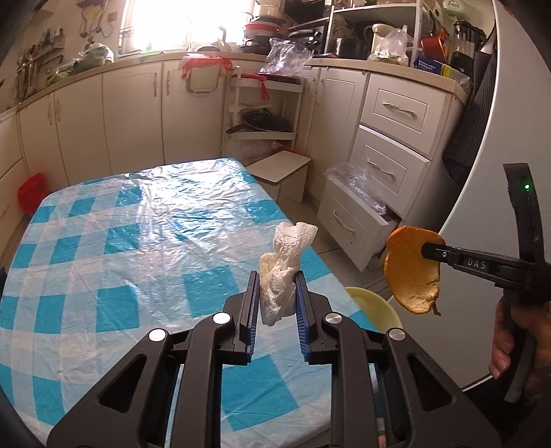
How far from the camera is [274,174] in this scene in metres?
0.81

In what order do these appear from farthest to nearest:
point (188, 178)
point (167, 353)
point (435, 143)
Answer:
1. point (435, 143)
2. point (188, 178)
3. point (167, 353)

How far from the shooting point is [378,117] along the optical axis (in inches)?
23.58

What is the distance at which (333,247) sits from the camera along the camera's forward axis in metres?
0.90

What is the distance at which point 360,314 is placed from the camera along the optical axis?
191 mm

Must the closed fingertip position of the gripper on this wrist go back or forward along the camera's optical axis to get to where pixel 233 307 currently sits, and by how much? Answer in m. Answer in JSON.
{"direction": "back", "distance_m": 0.042}

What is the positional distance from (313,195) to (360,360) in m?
1.04

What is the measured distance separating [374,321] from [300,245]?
1.396 feet

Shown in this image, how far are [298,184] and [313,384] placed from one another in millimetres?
1012

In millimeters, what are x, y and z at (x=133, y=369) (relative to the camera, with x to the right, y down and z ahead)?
(-46, 48, 46)

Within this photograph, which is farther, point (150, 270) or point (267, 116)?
point (267, 116)

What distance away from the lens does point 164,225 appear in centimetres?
26.7

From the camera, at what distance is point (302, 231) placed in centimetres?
13.2

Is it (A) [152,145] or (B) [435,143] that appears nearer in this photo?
(B) [435,143]

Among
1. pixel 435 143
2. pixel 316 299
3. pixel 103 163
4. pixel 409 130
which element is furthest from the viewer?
pixel 103 163

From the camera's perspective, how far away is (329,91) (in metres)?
0.79

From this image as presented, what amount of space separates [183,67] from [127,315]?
1.11 metres

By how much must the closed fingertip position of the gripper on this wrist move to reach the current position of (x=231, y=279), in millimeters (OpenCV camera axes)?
(-45, 24, 86)

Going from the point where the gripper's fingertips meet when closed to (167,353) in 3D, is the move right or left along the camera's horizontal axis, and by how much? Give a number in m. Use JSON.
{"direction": "left", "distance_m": 0.037}

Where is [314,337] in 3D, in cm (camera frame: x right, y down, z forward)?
(1.5, 4.3, 7.1)

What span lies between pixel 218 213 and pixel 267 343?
0.20 m

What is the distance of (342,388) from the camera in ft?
0.14

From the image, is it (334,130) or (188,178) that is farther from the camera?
(334,130)

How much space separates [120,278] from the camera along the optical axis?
0.616ft

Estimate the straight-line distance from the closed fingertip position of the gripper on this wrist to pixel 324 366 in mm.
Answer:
98

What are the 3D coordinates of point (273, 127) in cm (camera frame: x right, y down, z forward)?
(-0.4, -51.6, 105.7)

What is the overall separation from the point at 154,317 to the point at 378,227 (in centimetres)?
61.6
